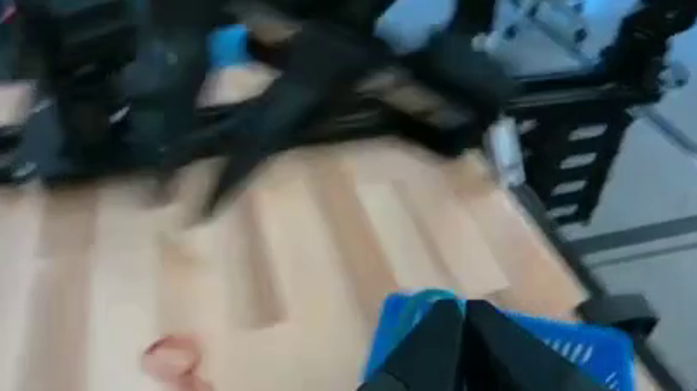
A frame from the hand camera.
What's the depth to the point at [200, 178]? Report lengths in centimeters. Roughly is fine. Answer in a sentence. Looking through the camera, the point at [200, 178] is about 54 cm away.
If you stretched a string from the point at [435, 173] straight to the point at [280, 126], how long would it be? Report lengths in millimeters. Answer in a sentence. distance from the point at [435, 173] to the point at [280, 126] is roughly 377 mm
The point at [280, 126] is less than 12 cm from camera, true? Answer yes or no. No.
